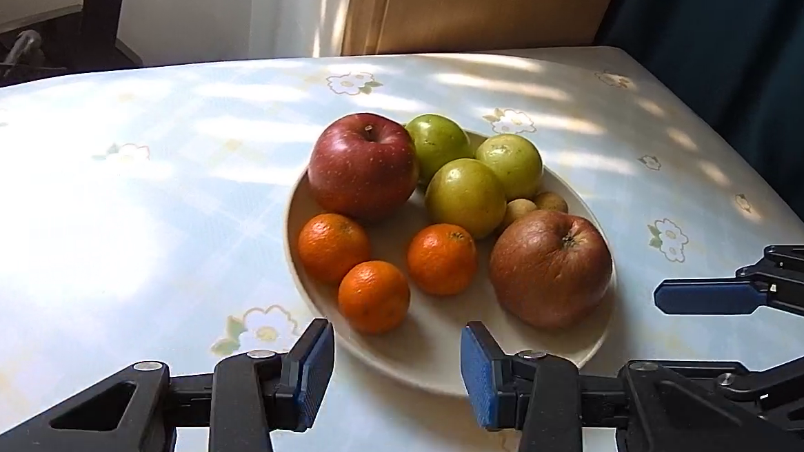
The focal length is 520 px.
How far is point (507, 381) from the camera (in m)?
0.105
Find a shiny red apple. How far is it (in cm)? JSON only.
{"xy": [363, 163], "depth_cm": 26.4}
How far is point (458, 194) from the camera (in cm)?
28.6
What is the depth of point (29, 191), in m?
0.274
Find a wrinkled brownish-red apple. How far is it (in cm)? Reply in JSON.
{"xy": [547, 266], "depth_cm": 24.8}
